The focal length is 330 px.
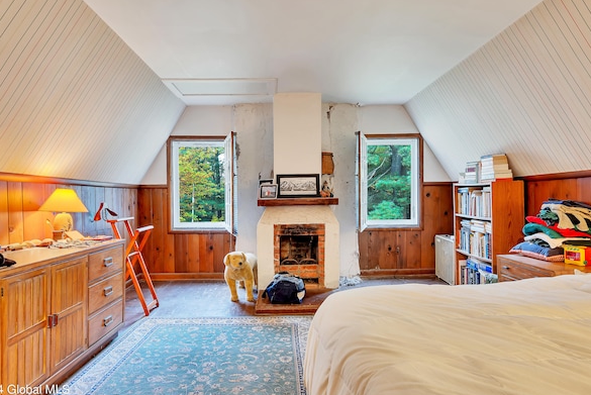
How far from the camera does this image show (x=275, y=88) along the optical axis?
3.91 meters

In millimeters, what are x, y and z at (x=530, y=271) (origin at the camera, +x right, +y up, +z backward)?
(1858, -582, -2645)

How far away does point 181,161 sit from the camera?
4.83 meters

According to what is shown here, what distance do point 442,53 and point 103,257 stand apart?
3388mm

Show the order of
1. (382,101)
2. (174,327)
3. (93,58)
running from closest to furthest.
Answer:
(93,58) → (174,327) → (382,101)

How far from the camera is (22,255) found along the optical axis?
2.10 m

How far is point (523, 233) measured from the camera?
3.30 m

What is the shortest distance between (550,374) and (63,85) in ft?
10.00

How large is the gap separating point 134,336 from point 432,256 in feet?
13.1

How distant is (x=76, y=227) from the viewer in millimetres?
3252

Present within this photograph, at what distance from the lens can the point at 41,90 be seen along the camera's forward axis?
219 centimetres

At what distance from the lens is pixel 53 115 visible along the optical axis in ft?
7.95

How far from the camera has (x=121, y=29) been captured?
2.49m

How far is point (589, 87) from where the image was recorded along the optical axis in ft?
7.47

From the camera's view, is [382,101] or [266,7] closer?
[266,7]

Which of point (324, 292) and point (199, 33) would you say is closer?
point (199, 33)

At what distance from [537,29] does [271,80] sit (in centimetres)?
237

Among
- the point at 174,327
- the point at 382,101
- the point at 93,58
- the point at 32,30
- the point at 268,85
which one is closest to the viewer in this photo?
the point at 32,30

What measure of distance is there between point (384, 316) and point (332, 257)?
8.94 ft

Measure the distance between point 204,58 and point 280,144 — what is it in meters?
1.45

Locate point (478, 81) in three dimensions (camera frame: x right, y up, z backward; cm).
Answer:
(174, 111, -315)

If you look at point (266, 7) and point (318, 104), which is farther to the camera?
point (318, 104)

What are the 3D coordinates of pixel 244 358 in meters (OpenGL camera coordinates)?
(-0.38, -1.20, -2.48)
